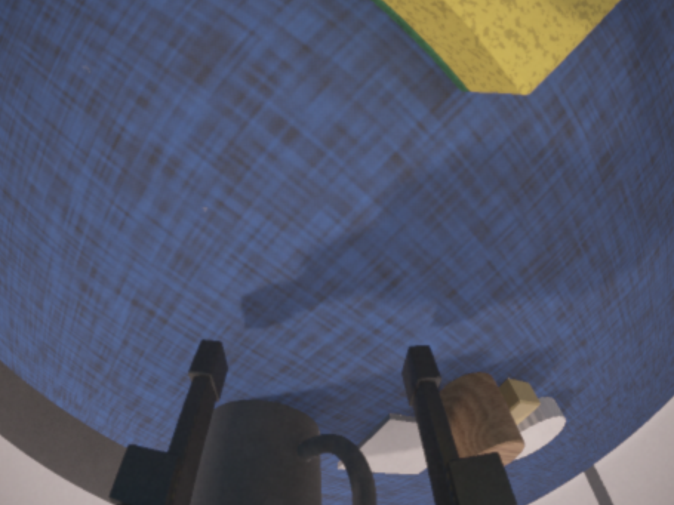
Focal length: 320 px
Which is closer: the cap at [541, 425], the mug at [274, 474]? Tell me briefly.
The closer one is the mug.
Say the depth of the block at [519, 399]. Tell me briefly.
Roughly 142 mm from the viewpoint.
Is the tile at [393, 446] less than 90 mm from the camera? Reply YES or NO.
NO
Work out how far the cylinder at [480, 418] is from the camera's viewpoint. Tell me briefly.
125 mm, roughly.
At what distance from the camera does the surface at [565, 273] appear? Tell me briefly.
Maybe 126 mm.
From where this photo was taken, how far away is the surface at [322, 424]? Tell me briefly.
The surface at [322, 424] sits about 163 mm away.
